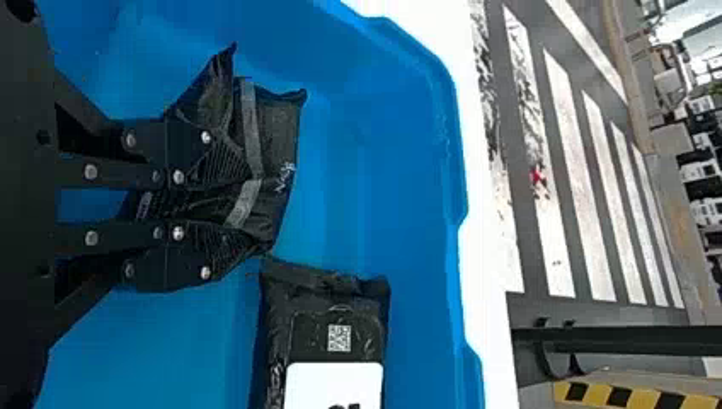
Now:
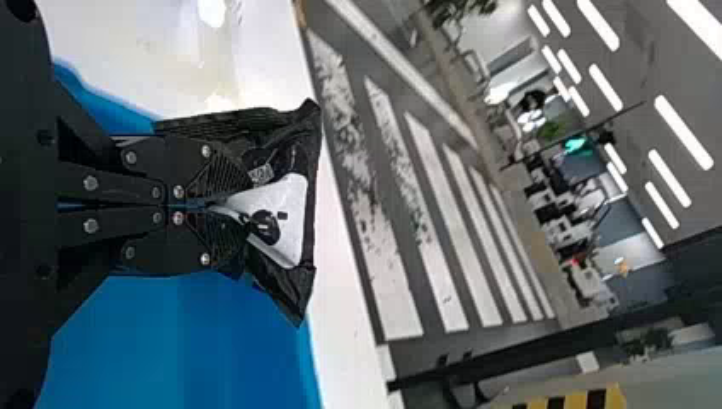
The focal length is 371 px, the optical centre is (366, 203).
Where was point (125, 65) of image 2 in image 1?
out of view
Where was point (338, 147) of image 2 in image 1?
hidden
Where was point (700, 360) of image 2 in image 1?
out of view
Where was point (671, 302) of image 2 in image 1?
out of view
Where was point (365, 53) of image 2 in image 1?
out of view
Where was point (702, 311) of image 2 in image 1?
out of view
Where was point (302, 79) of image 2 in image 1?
out of view
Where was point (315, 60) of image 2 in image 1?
out of view
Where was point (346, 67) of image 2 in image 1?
out of view
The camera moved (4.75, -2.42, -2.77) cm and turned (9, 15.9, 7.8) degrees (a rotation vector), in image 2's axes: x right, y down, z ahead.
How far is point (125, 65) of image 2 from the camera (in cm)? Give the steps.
Same point in image 1: out of view, so can't triangulate
Depth by eye: about 32.7 cm
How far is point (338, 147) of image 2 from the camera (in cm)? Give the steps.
Same point in image 1: hidden, so can't triangulate
Depth by eye: about 231.3 cm
